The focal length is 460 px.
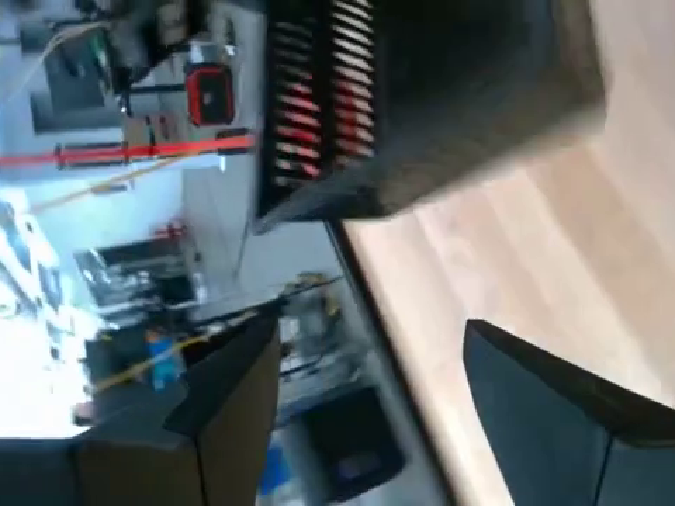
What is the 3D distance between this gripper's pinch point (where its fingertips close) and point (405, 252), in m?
0.394

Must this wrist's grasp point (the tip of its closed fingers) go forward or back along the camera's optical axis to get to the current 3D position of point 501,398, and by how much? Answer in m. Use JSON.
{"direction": "back", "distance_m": 0.020}

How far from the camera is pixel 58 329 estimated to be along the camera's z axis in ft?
10.159

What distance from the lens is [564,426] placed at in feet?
0.226

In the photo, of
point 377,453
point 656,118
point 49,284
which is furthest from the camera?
point 49,284

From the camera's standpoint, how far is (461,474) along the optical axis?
486mm

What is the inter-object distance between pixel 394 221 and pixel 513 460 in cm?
42.9

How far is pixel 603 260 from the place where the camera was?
287 millimetres

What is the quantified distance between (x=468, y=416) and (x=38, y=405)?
325.7 cm

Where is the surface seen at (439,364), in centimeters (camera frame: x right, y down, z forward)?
(10.9, 11.9, 48.4)

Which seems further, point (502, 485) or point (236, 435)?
point (502, 485)

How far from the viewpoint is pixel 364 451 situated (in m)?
2.268

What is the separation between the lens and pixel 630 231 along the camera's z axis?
26.7cm

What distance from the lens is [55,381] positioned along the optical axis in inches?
116.57

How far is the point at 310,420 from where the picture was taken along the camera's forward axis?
2.227m

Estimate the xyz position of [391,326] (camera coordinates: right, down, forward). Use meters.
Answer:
(0.067, 0.092, 0.564)

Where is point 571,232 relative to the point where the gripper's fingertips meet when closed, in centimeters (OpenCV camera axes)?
(14.7, -3.4, 19.5)

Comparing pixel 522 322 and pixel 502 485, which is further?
pixel 502 485

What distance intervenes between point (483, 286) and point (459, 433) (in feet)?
0.587

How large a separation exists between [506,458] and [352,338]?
257.3cm

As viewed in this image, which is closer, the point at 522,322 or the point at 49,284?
the point at 522,322

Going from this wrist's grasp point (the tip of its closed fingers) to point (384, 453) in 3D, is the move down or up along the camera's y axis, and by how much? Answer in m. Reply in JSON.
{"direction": "down", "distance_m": 1.002}

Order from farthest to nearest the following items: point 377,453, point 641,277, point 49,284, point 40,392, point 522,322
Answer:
1. point 49,284
2. point 40,392
3. point 377,453
4. point 522,322
5. point 641,277

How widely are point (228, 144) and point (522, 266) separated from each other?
1.320ft

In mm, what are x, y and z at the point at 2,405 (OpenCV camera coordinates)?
(-2067, 941, 2772)

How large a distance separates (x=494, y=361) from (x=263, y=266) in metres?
3.983

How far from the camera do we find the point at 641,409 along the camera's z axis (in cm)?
6.1
